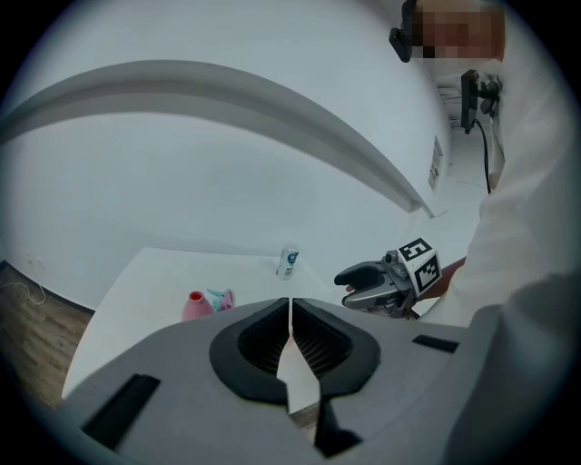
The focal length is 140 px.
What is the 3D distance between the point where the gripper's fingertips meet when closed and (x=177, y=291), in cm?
43.2

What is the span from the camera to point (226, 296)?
368 mm

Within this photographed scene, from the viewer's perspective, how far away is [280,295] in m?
0.464

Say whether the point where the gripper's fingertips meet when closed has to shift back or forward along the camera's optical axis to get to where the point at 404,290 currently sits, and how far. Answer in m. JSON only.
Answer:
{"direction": "forward", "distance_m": 0.069}

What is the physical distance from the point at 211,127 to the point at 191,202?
1.088ft

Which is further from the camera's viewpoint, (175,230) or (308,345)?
(175,230)

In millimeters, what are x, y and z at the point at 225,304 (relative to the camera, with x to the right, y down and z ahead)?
(-184, 204, 338)

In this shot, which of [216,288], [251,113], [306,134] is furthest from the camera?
[306,134]

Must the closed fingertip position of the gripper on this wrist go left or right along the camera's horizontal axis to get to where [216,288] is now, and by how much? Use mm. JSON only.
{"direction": "left", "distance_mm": 254}

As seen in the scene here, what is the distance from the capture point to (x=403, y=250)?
0.222 metres

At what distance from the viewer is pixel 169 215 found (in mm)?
483

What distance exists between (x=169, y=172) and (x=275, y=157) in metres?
0.471

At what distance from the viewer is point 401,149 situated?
68.3 centimetres

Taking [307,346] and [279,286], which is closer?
[307,346]

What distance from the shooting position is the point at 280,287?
0.508 m

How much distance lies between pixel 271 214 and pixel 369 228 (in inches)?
32.08

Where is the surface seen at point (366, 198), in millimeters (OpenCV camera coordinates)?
(545, -248, 905)

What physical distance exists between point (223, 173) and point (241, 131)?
0.655ft

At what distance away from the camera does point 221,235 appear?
609 mm

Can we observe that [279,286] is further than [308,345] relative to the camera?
Yes

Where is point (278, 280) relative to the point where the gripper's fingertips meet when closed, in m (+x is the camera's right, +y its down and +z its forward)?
(-0.061, 0.144, 0.437)

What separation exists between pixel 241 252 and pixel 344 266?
31.78 inches

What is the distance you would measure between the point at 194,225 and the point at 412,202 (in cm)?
197.7

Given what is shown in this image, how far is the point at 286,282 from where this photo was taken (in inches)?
21.43

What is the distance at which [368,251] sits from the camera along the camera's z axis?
1.132 metres

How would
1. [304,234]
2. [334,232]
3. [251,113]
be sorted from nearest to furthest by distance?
1. [251,113]
2. [304,234]
3. [334,232]

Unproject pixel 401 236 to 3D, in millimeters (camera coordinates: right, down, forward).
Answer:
(1311, 48, 1366)
